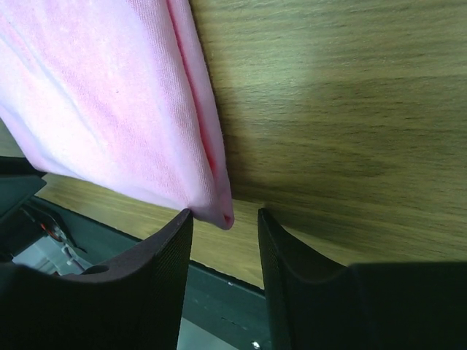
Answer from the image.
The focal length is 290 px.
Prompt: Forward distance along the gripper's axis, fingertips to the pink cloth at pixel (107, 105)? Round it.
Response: ~4 centimeters

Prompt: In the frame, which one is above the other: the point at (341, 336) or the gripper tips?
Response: The gripper tips

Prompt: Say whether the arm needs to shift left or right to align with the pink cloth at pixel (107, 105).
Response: Left

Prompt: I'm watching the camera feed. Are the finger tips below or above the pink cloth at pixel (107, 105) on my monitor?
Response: Below

